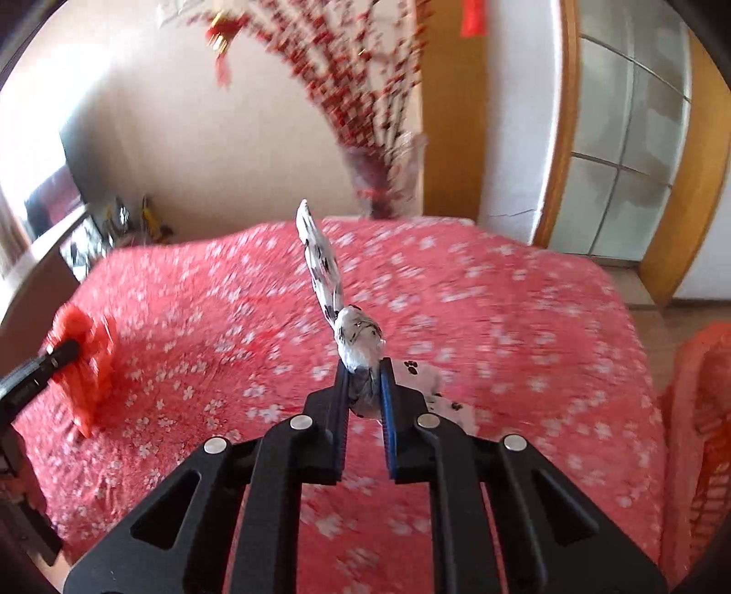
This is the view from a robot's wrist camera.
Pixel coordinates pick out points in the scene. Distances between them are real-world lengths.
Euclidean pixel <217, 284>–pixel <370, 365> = 0.182 m
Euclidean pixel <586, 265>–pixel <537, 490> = 0.240 m
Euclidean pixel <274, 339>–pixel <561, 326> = 0.199 m
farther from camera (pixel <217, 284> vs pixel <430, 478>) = pixel <217, 284>
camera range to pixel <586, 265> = 0.204 m
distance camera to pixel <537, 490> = 0.048 m
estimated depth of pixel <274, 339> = 0.185 m
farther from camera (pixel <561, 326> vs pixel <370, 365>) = pixel <561, 326>
